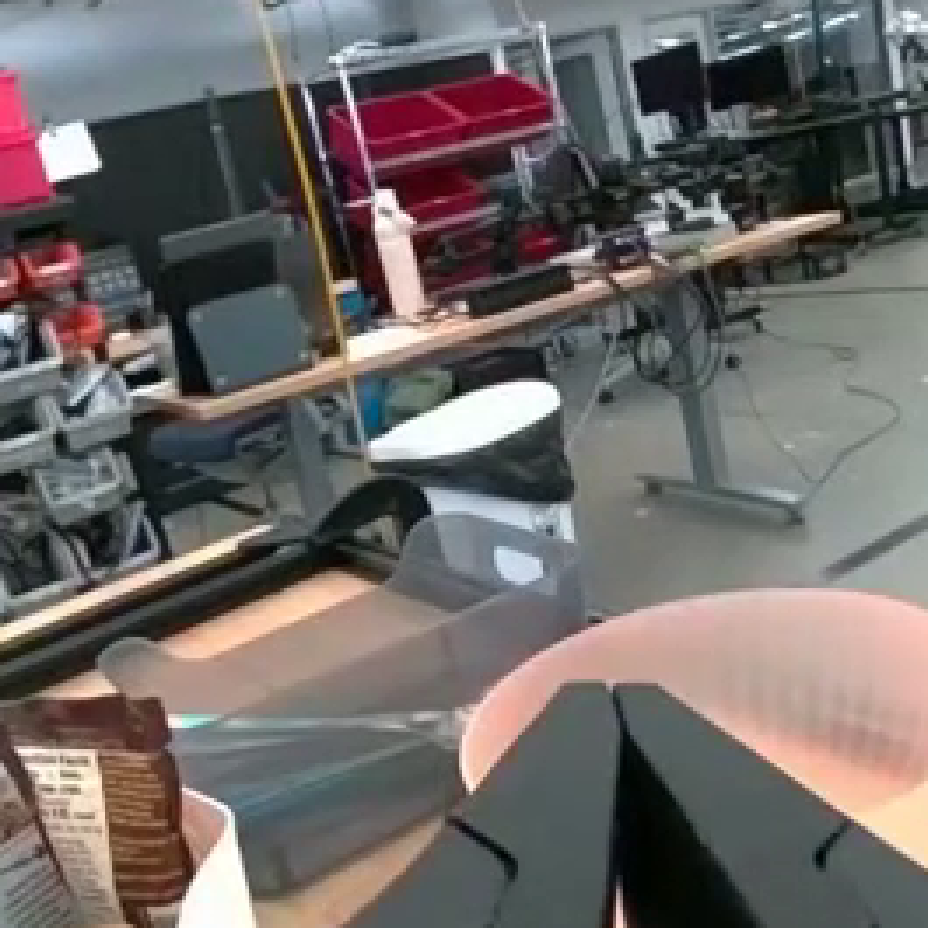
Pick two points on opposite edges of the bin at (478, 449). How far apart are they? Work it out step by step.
True size ~ 42.5 cm
Opposite edges: (376, 462), (569, 462)
Apparent size = 569 - 376 = 193 px
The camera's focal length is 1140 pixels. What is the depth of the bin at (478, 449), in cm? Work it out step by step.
Distance from the camera = focal length * true size / apparent size = 1140 * 42.5 / 193 = 251.0 cm
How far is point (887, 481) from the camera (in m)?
3.236
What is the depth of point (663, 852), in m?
0.081
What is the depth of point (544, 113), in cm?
508.0
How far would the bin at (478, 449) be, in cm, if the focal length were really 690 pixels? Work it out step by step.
Distance from the camera = focal length * true size / apparent size = 690 * 42.5 / 193 = 151.9 cm
